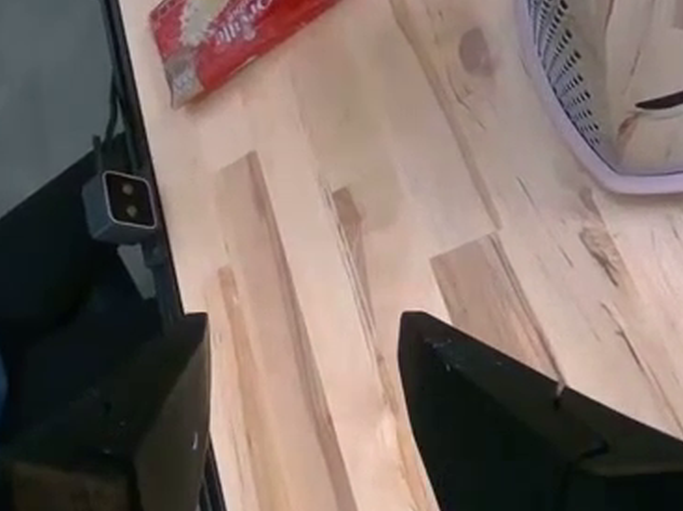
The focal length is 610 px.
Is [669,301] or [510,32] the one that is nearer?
[669,301]

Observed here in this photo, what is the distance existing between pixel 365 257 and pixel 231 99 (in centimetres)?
16.2

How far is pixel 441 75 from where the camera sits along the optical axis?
14.20 inches

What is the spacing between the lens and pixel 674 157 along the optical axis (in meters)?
0.27

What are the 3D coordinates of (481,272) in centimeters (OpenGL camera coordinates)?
(7.3, -0.9, -33.7)

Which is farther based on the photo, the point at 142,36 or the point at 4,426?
the point at 4,426

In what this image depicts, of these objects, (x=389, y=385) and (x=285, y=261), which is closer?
(x=389, y=385)

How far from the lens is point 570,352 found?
313 millimetres

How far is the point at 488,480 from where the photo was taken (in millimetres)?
79

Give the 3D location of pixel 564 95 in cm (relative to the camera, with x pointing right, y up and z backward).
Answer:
(9.6, 7.0, -27.7)

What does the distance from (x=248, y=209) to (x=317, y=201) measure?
0.06 meters

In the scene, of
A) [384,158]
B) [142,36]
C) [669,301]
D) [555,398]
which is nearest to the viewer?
[555,398]

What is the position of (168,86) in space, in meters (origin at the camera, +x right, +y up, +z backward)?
(-0.139, 0.135, -0.465)

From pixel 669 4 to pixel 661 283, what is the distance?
0.17m

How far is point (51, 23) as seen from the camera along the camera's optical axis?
70.66 inches

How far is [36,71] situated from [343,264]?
1.83m

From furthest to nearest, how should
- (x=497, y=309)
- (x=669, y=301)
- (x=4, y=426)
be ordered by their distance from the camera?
(x=4, y=426), (x=497, y=309), (x=669, y=301)

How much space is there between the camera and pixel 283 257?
0.40 metres

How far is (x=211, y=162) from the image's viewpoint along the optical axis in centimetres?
43.4

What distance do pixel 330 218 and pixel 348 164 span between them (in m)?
0.04

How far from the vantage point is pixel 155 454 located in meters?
0.07

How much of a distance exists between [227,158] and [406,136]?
134 millimetres

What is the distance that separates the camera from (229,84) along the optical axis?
0.43m
